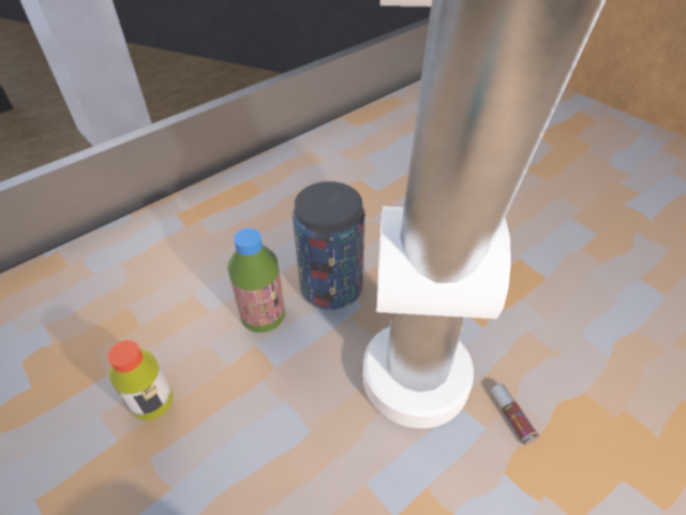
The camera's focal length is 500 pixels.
Say the depth of the jar located at [329, 244]. Tell me briefly.
55.9cm or so.
What's the camera depth reading for the battery located at [515, 414]? Tell me briefly.
It's 53.2cm away.
What distance separates the bottle located at [256, 282] from the camera? Tell me briefly.
Depth: 56.1cm.
please estimate depth for pixel [371, 380]
Tell me briefly.
Looks like 54.2cm.
